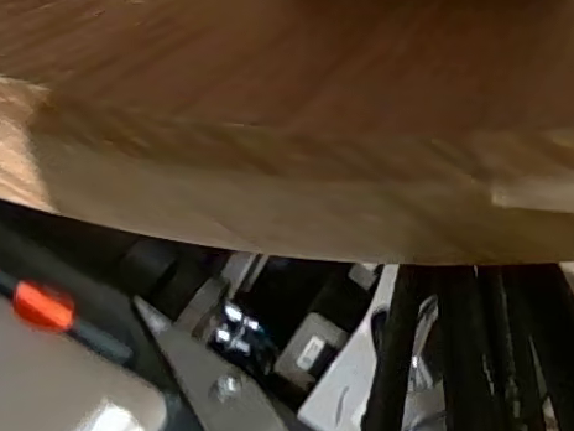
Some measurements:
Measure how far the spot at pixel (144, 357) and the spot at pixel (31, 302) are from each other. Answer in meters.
The distance is about 0.044 meters.
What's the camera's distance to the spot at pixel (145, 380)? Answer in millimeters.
The camera is 293 millimeters from the spot at pixel (145, 380).
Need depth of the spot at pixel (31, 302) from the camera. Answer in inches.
Depth: 11.4 inches.
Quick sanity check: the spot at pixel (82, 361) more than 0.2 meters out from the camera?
Yes.
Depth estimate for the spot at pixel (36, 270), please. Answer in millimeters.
Approximately 309 millimeters.
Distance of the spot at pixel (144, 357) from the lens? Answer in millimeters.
It's 300 millimeters away.
